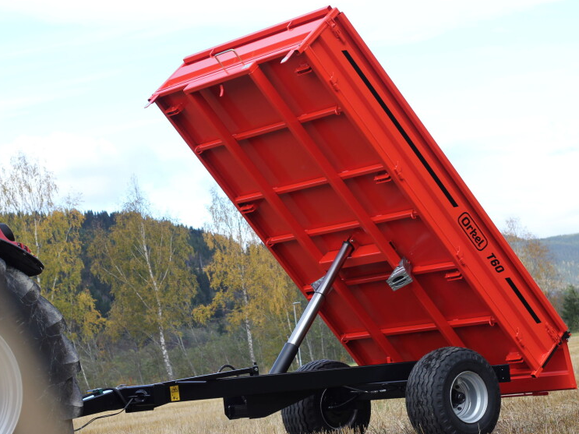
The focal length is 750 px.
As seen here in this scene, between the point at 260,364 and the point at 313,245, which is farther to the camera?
the point at 260,364

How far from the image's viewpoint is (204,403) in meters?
17.7

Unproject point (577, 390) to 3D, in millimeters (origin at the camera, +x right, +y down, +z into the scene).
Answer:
(3265, 1968, 8418)

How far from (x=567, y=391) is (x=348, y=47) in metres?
5.48

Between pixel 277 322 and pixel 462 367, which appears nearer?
pixel 462 367

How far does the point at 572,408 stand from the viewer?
693cm

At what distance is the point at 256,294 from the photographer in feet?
128

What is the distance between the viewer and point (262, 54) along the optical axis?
5.69 metres

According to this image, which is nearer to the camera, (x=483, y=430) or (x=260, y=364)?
(x=483, y=430)

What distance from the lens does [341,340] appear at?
7254 millimetres

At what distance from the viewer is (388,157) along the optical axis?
18.6 feet

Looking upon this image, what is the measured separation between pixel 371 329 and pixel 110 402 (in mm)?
2748

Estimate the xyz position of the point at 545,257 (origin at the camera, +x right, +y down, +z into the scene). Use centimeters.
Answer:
(2212, 351, 6440)

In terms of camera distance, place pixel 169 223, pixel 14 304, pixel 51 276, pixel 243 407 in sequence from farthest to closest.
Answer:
1. pixel 169 223
2. pixel 51 276
3. pixel 243 407
4. pixel 14 304

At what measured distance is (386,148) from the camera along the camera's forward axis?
5680 millimetres

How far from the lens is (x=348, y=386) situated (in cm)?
609

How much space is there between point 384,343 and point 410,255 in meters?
1.26

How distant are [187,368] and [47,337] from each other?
38.2m

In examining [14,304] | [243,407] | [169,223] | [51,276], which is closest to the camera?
[14,304]

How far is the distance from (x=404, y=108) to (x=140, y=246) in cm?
3223

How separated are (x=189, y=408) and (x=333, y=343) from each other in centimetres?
2842

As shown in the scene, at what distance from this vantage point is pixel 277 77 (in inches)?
224

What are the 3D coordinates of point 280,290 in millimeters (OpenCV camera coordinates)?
(-441, 3802, 39108)
